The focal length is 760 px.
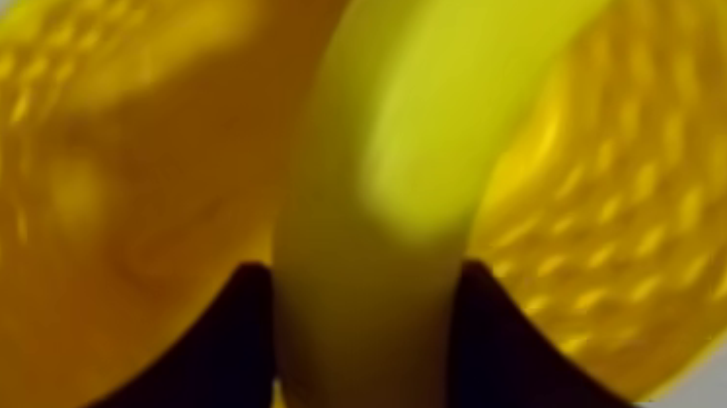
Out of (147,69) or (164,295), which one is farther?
(164,295)

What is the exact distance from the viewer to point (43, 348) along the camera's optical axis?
203 millimetres

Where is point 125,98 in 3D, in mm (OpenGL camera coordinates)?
(-79, 34, -241)

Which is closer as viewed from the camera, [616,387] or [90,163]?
[616,387]

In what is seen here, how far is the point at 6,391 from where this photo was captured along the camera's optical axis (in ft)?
0.579

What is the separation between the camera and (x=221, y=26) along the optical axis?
0.793 ft

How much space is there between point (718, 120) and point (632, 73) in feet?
0.133

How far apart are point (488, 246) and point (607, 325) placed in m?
0.061

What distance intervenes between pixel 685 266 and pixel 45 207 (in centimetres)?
20.7

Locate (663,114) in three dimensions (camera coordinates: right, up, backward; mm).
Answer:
(99, 29, -235)

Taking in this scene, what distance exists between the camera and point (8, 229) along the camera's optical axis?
204 mm

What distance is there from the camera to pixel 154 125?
0.248 m

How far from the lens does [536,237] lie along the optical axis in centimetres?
27.4

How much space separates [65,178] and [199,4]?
0.074 m

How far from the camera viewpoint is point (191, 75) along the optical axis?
0.807 ft

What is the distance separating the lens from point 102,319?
0.778 feet

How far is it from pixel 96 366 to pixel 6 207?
0.056 meters

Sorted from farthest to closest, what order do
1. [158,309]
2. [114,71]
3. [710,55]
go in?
[158,309]
[114,71]
[710,55]

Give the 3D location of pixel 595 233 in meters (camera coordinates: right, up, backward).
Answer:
(0.082, -0.011, -0.261)

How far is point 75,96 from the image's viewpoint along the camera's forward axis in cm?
23.2

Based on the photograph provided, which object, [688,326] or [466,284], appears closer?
[466,284]

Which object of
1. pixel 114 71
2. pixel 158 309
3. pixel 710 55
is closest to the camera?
pixel 710 55

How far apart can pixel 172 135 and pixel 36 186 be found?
50mm
